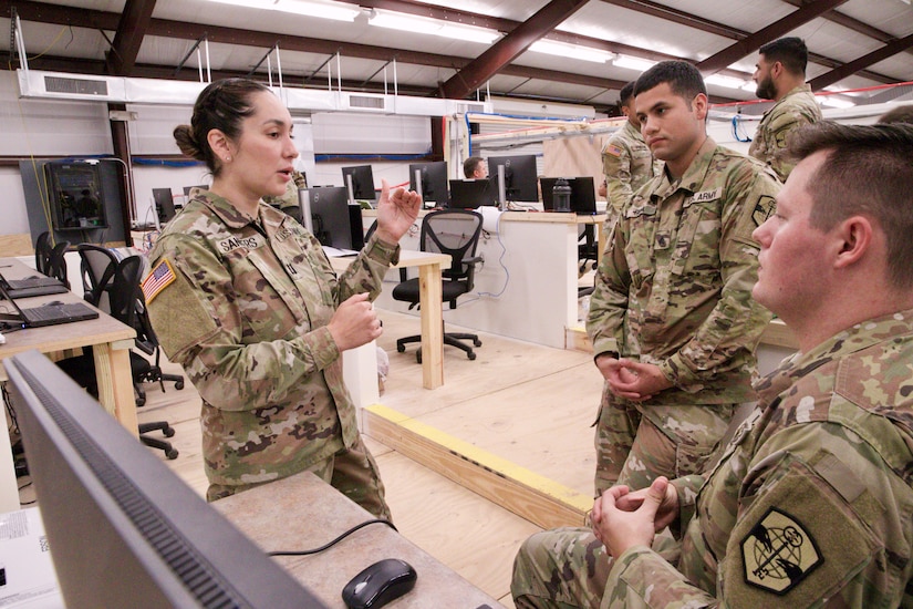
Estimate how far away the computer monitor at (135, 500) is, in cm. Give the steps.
Edge pixels: (16, 354), (303, 608)
Real size ≈ 20.7 cm
Apparent size = √((303 - 16)² + (608 - 354)²) = 383 px
Focal length ≈ 620 px
Depth = focal length · real size / apparent size = 620 · 20.7 / 383 = 33.5 cm
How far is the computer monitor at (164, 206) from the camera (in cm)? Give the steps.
Edge pixels: (157, 188), (165, 223)
Real size ≈ 41.2 cm
Apparent size = √((165 - 157)² + (223 - 188)²) = 36 px
Depth = focal length · real size / apparent size = 620 · 41.2 / 36 = 709.6 cm
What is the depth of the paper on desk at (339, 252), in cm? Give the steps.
Edge pixels: (322, 248), (358, 253)
Real size ≈ 22.5 cm
Apparent size = √((358 - 322)² + (253 - 248)²) = 36 px
Depth = focal length · real size / apparent size = 620 · 22.5 / 36 = 387.5 cm
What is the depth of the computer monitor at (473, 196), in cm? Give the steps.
Edge pixels: (449, 195), (497, 194)
Real size ≈ 38.9 cm
Apparent size = √((497 - 449)² + (195 - 194)²) = 48 px
Depth = focal length · real size / apparent size = 620 · 38.9 / 48 = 502.5 cm
